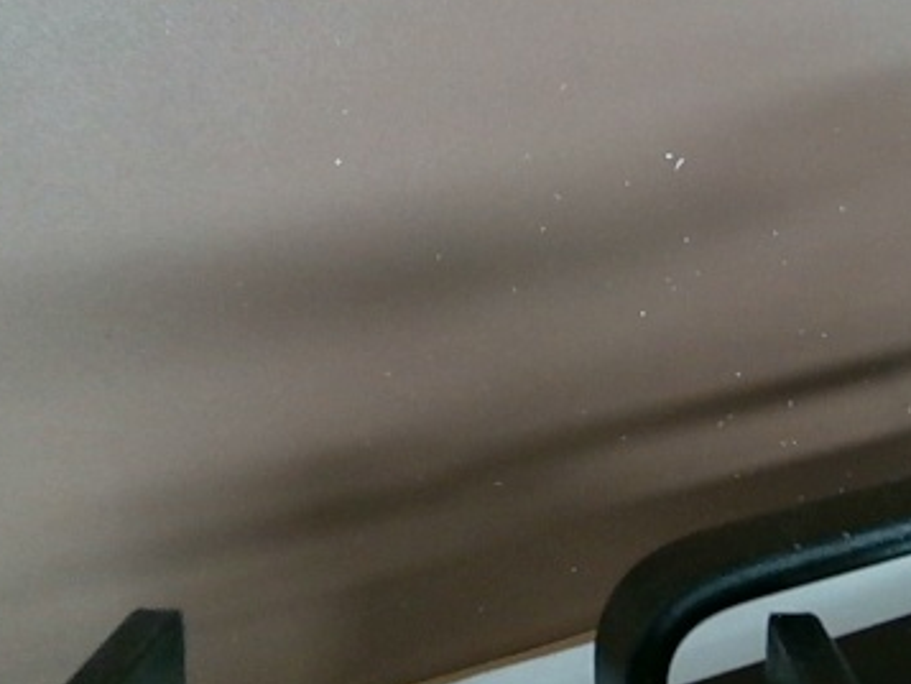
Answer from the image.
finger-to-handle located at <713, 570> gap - 1.6 in
